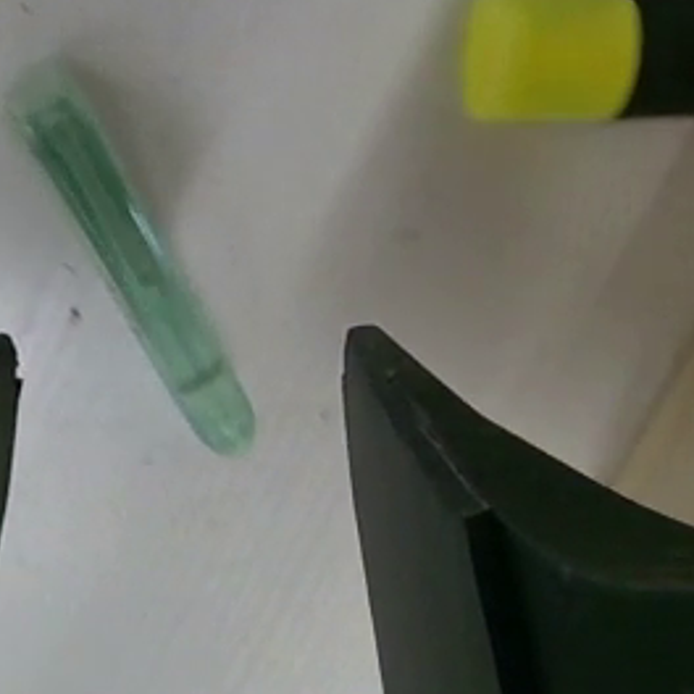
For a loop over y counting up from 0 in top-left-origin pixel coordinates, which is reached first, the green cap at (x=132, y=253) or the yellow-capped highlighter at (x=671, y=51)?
the yellow-capped highlighter
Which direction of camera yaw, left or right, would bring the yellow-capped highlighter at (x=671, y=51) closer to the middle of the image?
right
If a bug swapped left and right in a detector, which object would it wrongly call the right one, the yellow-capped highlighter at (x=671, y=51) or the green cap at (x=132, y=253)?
the green cap
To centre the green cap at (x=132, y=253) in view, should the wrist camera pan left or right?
left
